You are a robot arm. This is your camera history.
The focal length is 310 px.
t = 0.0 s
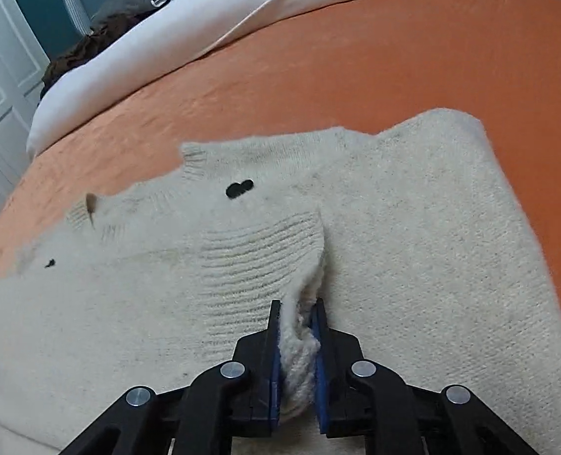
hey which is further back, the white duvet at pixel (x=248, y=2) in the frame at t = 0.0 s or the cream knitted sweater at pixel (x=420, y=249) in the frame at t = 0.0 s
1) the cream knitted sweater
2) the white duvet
2
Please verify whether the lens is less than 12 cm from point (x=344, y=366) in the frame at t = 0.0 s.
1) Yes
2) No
1
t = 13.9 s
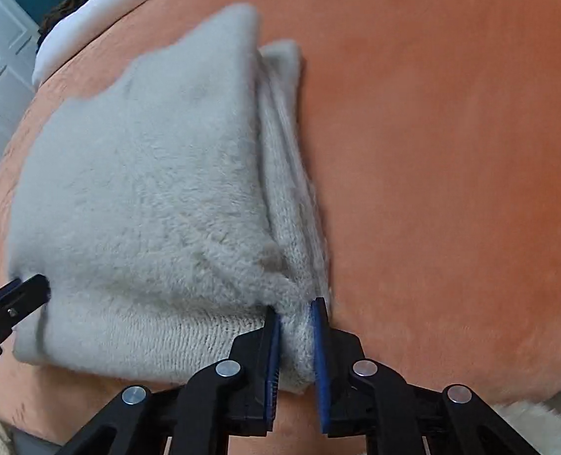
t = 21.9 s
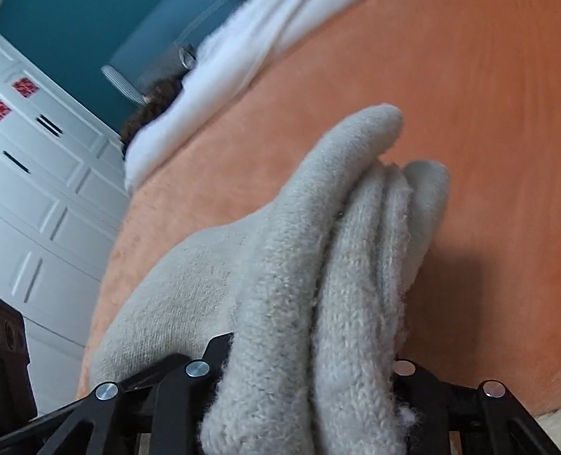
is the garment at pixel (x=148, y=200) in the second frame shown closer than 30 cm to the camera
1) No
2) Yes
2
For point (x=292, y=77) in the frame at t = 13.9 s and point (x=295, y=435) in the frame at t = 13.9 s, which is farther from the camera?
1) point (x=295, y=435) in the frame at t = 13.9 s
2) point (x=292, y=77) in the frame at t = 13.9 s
2
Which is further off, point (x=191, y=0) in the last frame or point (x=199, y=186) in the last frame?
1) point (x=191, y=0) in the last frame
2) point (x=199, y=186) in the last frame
1
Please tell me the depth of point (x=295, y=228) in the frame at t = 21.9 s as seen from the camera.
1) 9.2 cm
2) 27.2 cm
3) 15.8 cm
1
